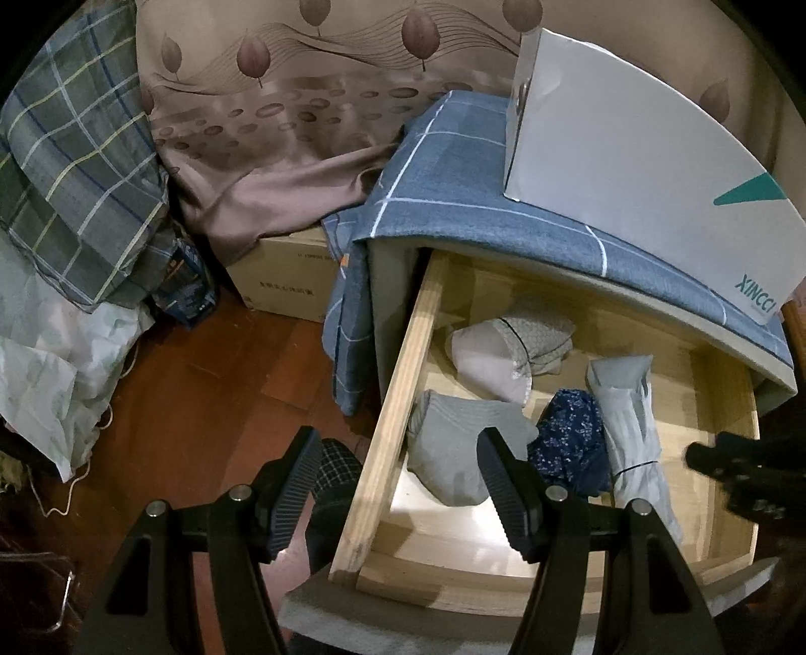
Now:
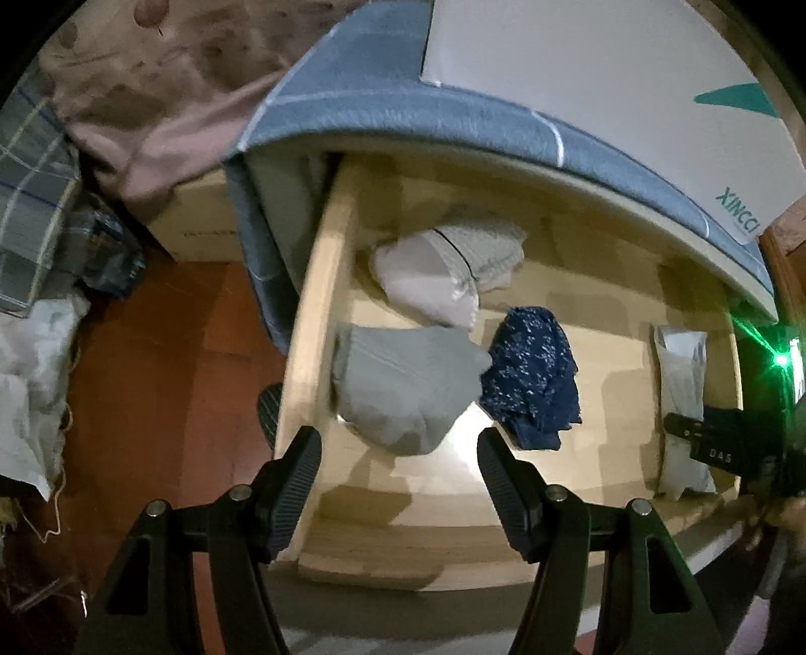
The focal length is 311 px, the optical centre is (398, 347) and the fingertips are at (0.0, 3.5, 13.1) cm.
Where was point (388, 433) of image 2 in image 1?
[449, 483]
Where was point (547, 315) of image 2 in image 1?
[588, 397]
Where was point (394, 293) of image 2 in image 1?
[463, 369]
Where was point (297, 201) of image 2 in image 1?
[398, 282]
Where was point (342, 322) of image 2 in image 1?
[420, 388]
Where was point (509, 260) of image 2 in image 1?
[560, 349]
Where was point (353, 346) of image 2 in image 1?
[430, 407]
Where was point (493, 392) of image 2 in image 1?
[537, 458]
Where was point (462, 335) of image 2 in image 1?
[516, 409]
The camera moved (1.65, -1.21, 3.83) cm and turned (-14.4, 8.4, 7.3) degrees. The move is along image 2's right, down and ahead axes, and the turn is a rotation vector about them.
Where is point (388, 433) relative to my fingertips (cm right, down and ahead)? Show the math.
Same point in image 1: (449, 483)
Lens distortion: too large to triangulate
Depth ≈ 17.1 cm
Right of the camera ≈ -0.6 cm
Down from the camera ≈ 4.9 cm
From the fingertips = (right, down, depth) - fingertips = (-0.6, 4.9, 17.1) - (0.0, 3.5, 13.1) = (-0.6, 1.4, 4.0) cm
If I closed now, would that point be between the fingertips? no
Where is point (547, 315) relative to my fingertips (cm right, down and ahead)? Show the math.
Same point in image 1: (588, 397)
Lens distortion: too large to triangulate
Depth ≈ 20.1 cm
Right of the camera ≈ 10.5 cm
Down from the camera ≈ -2.3 cm
From the fingertips = (right, down, depth) - fingertips = (10.5, -2.3, 20.1) - (0.0, 3.5, 13.1) = (10.5, -5.8, 7.0) cm
If I closed now, would that point be between the fingertips? no
